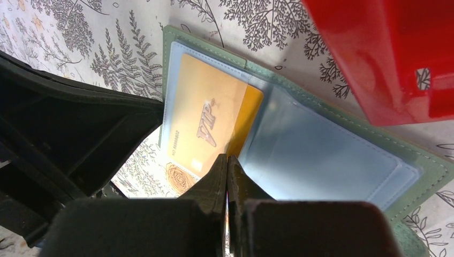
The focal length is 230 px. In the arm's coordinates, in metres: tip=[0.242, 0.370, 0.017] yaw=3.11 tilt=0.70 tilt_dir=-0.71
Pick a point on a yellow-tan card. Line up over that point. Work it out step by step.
Yellow-tan card: pixel (206, 120)
Going straight down, the gripper lands at: (229, 158)
Gap right in the picture: about -0.017 m
Gap up in the picture: about 0.023 m
Picture right, in the arm's axes = (cos(yaw), sin(yaw)) = (cos(3.11), sin(3.11)) = (-1.000, 0.032)
Picture up, in the arm's axes = (-sin(yaw), cos(yaw)) = (-0.032, -1.000)
Move = gap right * picture right + gap up * picture up = -0.017 * (-1.000, 0.032) + 0.023 * (-0.032, -1.000) = (0.016, -0.024) m
Target = tip + move = (0.242, 0.370) + (0.016, -0.024) = (0.258, 0.346) m
Distance to move = sqrt(0.016^2 + (-0.024)^2) = 0.029 m
Lined up before the move (within 0.02 m)? 0.029 >= 0.02, so no
